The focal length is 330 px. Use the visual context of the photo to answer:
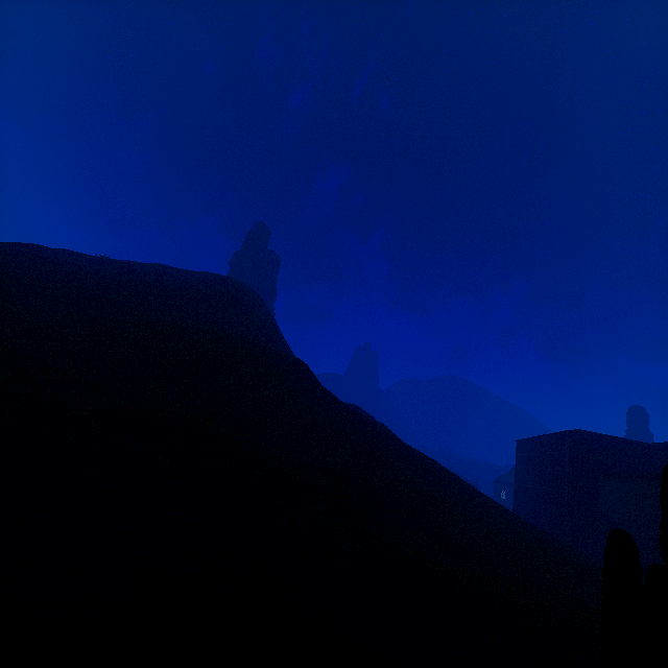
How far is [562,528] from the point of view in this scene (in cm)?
3384

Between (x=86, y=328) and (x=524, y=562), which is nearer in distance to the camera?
(x=524, y=562)

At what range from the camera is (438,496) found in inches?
949

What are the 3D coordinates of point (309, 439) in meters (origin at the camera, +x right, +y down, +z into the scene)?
(-1.80, 7.79, 24.55)

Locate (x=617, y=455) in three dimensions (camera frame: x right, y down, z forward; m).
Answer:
(29.32, 12.58, 34.56)

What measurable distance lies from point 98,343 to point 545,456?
46683 millimetres

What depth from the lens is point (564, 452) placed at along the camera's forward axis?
36000mm

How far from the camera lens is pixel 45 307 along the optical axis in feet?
75.2

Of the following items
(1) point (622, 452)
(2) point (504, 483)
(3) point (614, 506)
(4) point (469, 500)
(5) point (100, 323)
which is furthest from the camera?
(2) point (504, 483)

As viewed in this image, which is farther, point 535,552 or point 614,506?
point 614,506

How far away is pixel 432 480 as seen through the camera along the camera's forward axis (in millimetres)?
26453

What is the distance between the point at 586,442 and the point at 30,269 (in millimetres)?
55444

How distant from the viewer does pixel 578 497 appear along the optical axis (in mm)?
33844

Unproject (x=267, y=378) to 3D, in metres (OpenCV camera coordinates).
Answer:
(-5.02, 3.36, 25.31)

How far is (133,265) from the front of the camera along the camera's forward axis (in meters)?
39.8

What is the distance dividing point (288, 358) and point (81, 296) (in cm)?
1672

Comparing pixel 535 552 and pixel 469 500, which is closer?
pixel 535 552

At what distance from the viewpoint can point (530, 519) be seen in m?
41.4

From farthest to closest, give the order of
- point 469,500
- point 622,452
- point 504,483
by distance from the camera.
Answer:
point 504,483, point 622,452, point 469,500

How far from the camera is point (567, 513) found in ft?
110

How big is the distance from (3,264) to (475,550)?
127ft

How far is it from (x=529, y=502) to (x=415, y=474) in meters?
26.7

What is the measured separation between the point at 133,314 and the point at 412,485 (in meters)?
24.3
